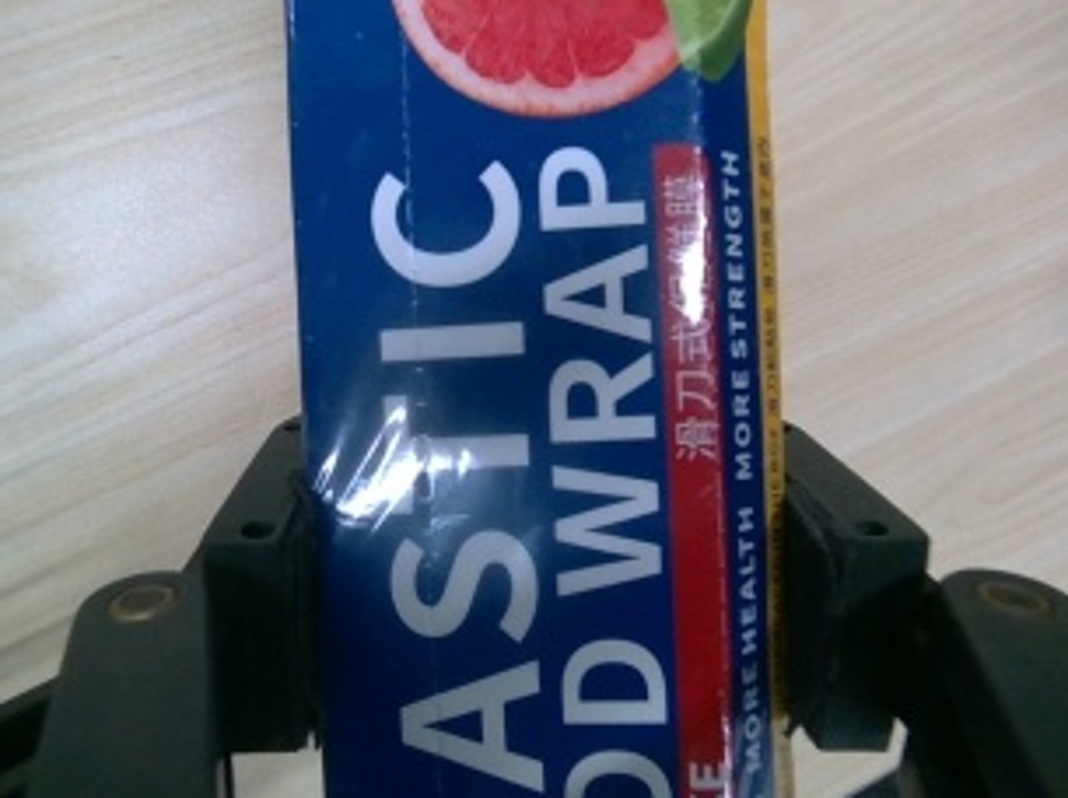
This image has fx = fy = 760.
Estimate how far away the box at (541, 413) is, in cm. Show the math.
True size ≈ 5.0 cm
Edge pixels: (305, 422), (774, 406)
Size in pixels = sqrt((774 - 305)^2 + (422 - 406)^2) = 469 px
Distance = focal length * true size / size in pixels = 760 * 5.0 / 469 = 8.1 cm
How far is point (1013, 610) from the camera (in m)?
0.065
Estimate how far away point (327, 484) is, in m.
0.082
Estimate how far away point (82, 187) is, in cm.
18.2
